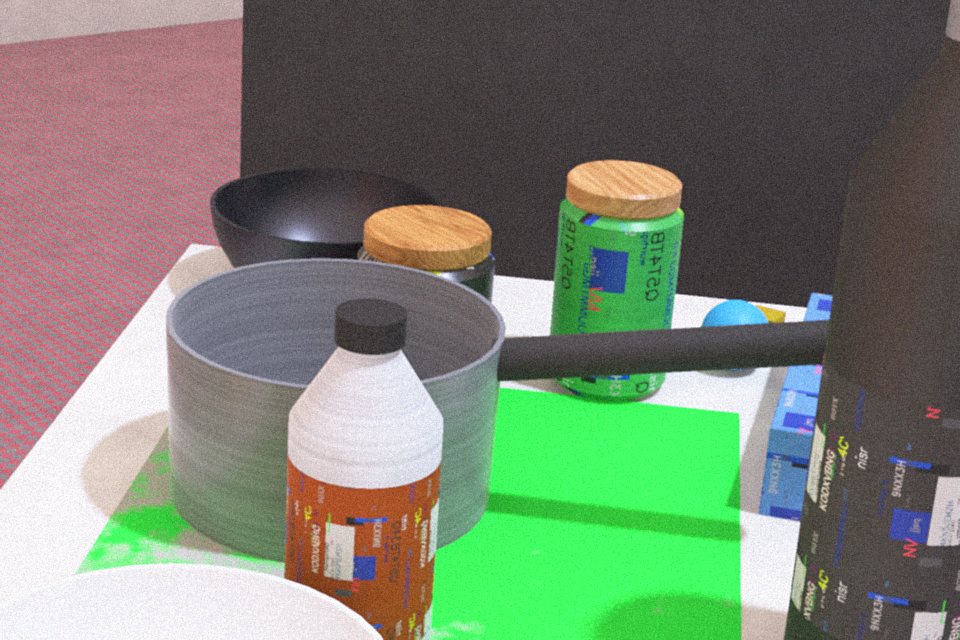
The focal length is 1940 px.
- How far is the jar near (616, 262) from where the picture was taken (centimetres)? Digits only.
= 109.4
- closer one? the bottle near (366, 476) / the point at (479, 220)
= bottle near (366, 476)
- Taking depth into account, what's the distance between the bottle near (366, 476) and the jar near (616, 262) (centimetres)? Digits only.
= 33.1
